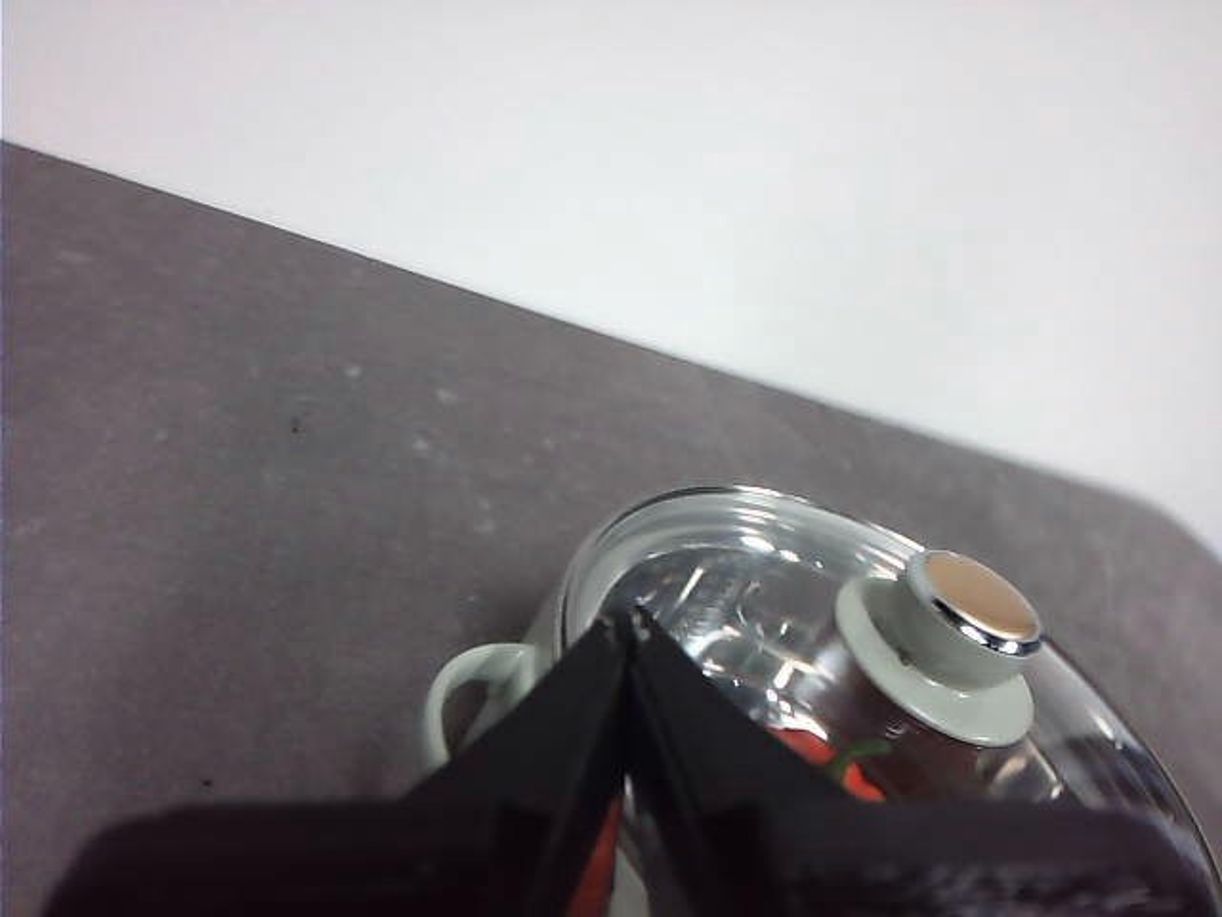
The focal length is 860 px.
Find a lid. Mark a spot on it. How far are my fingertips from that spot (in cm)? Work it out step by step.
Where the fingertips would meet: pixel (624, 634), depth ~ 13.3 cm
Lid: pixel (888, 654), depth ~ 27.4 cm
Forward = object depth - fingertip depth = 27.4 - 13.3 = 14.1 cm
Right of the fingertips ~ 8.3 cm
Down from the fingertips ~ 3.4 cm
Total distance = sqrt(forward**2 + right**2 + down**2) = sqrt(14.1**2 + 8.3**2 + 3.4**2) = 16.7 cm
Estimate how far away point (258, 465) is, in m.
0.480
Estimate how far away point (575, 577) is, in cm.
29.4
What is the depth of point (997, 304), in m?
0.886
